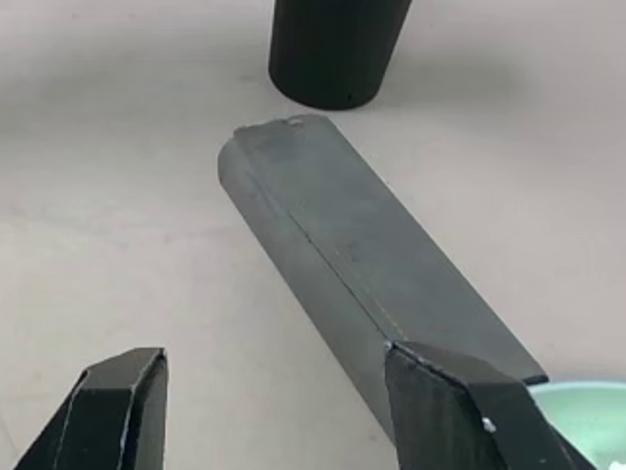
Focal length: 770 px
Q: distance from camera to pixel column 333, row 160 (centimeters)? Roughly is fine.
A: The depth is 30 centimeters.
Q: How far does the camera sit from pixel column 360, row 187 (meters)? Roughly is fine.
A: About 0.29 meters.
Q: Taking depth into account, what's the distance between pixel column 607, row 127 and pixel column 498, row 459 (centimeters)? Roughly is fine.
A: 34 centimeters
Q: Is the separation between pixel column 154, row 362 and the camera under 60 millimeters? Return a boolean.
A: false
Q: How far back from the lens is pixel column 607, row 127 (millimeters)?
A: 386 millimeters, roughly.
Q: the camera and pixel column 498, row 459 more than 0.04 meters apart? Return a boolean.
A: true
